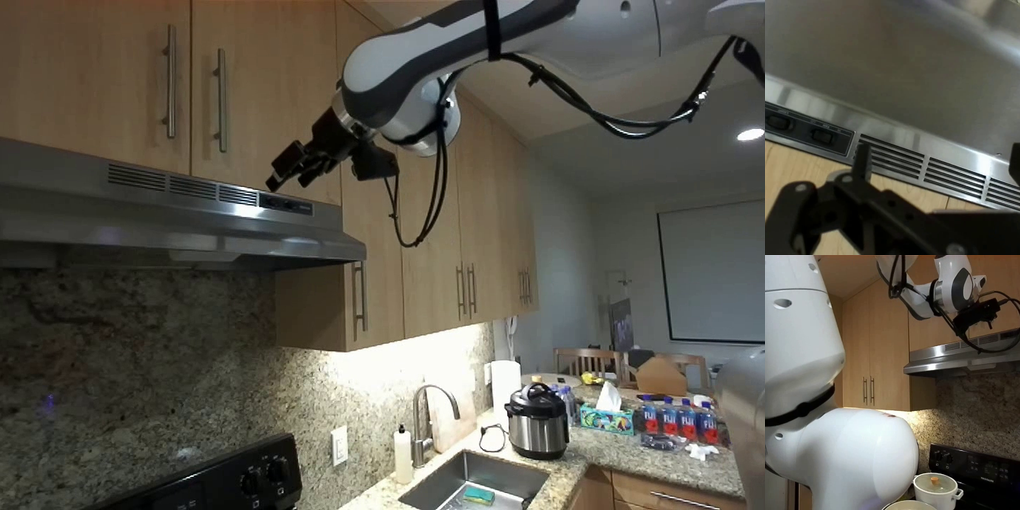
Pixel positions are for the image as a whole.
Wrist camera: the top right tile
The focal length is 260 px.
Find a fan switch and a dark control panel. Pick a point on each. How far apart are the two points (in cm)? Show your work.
Fan switch: at (821, 136), depth ≈ 28.5 cm
Dark control panel: at (802, 129), depth ≈ 28.4 cm
Difference across the image ≈ 2.2 cm
Depth difference = 28.5 - 28.4 = 0.1 cm
Distance = √(difference across the image² + depth difference²) = √(2.2² + 0.1²) = 2.2 cm
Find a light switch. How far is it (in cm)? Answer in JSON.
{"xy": [778, 123], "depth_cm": 27.6}
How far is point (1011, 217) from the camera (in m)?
0.094
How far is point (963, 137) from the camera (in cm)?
31.3
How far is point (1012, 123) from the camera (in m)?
0.264
